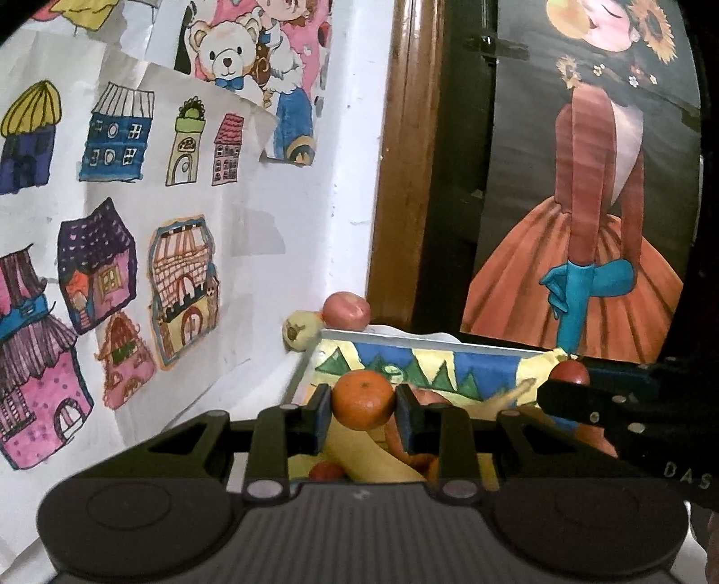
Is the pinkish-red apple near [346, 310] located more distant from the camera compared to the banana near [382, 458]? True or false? true
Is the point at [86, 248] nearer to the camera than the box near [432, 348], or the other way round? The point at [86, 248], I think.
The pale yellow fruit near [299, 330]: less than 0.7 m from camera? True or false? true
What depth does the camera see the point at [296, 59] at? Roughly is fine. The point at [296, 59] sits about 28 cm away.
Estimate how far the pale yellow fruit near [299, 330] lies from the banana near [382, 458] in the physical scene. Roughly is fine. It's about 21 cm.
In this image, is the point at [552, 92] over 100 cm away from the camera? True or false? false
